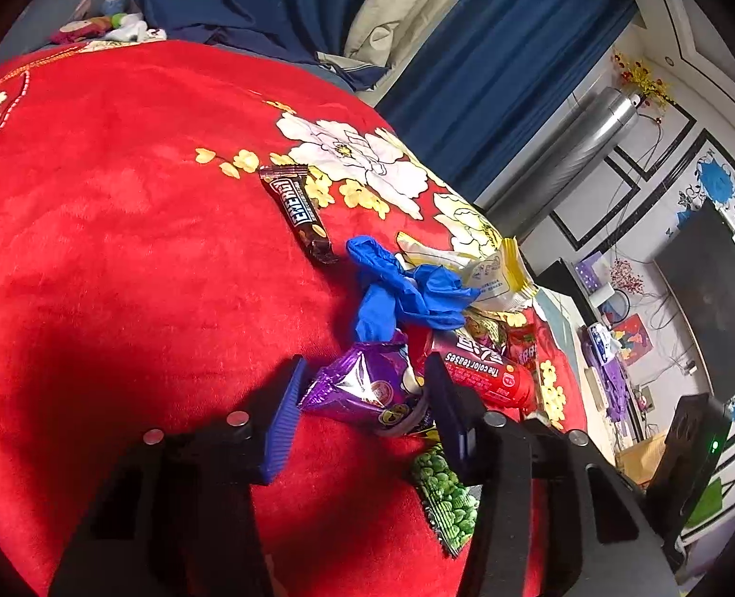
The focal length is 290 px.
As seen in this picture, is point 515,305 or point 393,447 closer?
point 393,447

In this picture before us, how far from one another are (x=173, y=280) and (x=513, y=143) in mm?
2272

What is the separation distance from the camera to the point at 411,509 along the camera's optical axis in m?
0.09

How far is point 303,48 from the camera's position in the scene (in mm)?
1001

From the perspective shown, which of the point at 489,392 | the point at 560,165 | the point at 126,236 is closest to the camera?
the point at 126,236

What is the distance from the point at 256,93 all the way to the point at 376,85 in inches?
51.39

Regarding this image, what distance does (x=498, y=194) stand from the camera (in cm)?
224.1

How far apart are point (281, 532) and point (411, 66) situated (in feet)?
6.09

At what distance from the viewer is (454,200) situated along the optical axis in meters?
0.32

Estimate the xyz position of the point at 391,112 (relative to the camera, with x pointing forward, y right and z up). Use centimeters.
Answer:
(147.3, 14.2, 108.7)

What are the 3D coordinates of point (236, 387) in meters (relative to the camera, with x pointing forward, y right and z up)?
(0.094, -0.047, -0.032)

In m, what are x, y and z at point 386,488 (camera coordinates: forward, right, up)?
(0.096, 0.008, -0.073)

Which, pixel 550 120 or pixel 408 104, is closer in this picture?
pixel 408 104

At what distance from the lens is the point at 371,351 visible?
0.387ft

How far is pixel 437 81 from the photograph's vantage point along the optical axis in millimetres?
1330

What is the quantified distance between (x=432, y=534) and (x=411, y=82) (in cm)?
182.9

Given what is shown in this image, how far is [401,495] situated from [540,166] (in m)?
2.46

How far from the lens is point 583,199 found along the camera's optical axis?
5.958 feet

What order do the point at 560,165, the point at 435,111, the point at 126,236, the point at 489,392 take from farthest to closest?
1. the point at 560,165
2. the point at 435,111
3. the point at 489,392
4. the point at 126,236

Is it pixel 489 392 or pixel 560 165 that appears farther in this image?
pixel 560 165

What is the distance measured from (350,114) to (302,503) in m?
0.42

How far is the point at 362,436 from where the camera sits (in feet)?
0.35

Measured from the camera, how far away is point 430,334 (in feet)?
0.48
